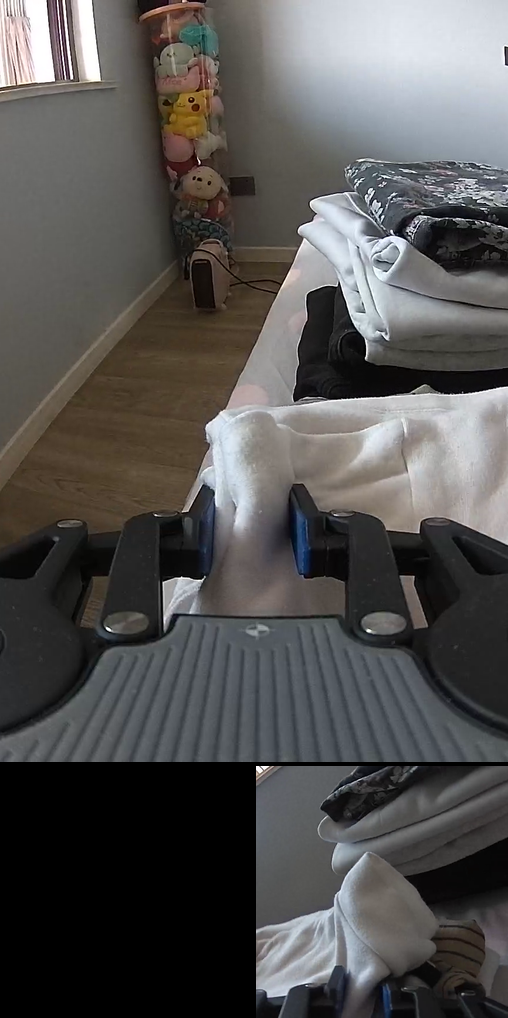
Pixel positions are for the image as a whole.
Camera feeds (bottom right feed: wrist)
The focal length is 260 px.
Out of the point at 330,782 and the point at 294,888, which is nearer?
the point at 294,888

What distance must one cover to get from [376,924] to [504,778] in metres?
0.127

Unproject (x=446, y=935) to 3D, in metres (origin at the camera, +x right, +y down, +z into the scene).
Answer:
(0.045, 0.030, 0.177)

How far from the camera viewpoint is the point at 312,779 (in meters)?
1.198

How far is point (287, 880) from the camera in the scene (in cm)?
110.2

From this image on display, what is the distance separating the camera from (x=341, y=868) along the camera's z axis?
28.6cm

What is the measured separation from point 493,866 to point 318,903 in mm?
1028

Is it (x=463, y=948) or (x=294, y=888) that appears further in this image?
(x=294, y=888)

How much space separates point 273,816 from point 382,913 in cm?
111.4

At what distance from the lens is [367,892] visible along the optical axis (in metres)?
0.138

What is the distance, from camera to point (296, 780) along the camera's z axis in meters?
1.145

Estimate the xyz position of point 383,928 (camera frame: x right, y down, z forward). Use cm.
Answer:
(0.1, 1.7, 12.7)

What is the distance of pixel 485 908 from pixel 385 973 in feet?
0.704

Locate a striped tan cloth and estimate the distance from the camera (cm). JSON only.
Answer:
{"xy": [461, 953], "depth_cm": 17.1}

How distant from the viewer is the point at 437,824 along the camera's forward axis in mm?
197

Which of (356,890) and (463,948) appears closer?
(356,890)

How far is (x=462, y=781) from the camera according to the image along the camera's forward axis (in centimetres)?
17.0

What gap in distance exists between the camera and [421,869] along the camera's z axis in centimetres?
26.2
